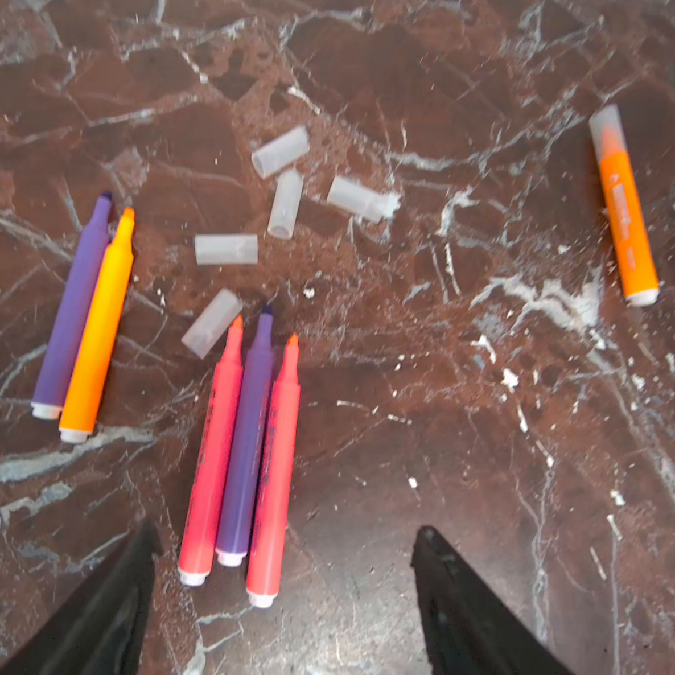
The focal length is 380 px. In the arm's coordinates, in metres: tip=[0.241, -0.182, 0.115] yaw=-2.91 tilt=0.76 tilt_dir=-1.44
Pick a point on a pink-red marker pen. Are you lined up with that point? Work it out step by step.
Pink-red marker pen: at (271, 514)
Going straight down, the gripper lands at: (260, 505)
Error right in the picture ≈ 0.005 m
Error up in the picture ≈ -0.003 m
Picture right, in the arm's axes = (cos(yaw), sin(yaw)) = (cos(-2.91), sin(-2.91)) = (-0.973, -0.230)
Picture up, in the arm's axes = (-sin(yaw), cos(yaw)) = (0.230, -0.973)
Move = error right · picture right + error up · picture up = 0.005 · (-0.973, -0.230) + (-0.003) · (0.230, -0.973) = (-0.006, 0.002) m
Goal = tip + move = (0.241, -0.182) + (-0.006, 0.002) = (0.235, -0.180) m
Length of the move = √((-0.006)² + 0.002²) = 0.006 m
Lined up (within 0.02 m)? 0.006 < 0.02, so yes
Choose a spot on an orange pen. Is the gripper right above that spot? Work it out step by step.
Orange pen: at (612, 154)
Going straight down, the gripper lands at: (260, 505)
Error right in the picture ≈ 0.239 m
Error up in the picture ≈ 0.205 m
Picture right, in the arm's axes = (cos(yaw), sin(yaw)) = (cos(-2.91), sin(-2.91)) = (-0.973, -0.230)
Picture up, in the arm's axes = (-sin(yaw), cos(yaw)) = (0.230, -0.973)
Move = error right · picture right + error up · picture up = 0.239 · (-0.973, -0.230) + 0.205 · (0.230, -0.973) = (-0.185, -0.254) m
Goal = tip + move = (0.241, -0.182) + (-0.185, -0.254) = (0.056, -0.436) m
Length of the move = √((-0.185)² + (-0.254)²) = 0.314 m
Lined up (within 0.02 m)? 0.314 ≥ 0.02, so no
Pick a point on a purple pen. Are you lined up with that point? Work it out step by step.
Purple pen: at (58, 363)
Going straight down, the gripper lands at: (260, 505)
Error right in the picture ≈ -0.103 m
Error up in the picture ≈ 0.065 m
Picture right, in the arm's axes = (cos(yaw), sin(yaw)) = (cos(-2.91), sin(-2.91)) = (-0.973, -0.230)
Picture up, in the arm's axes = (-sin(yaw), cos(yaw)) = (0.230, -0.973)
Move = error right · picture right + error up · picture up = -0.103 · (-0.973, -0.230) + 0.065 · (0.230, -0.973) = (0.115, -0.040) m
Goal = tip + move = (0.241, -0.182) + (0.115, -0.040) = (0.356, -0.222) m
Length of the move = √(0.115² + (-0.040)²) = 0.122 m
Lined up (within 0.02 m)? 0.122 ≥ 0.02, so no
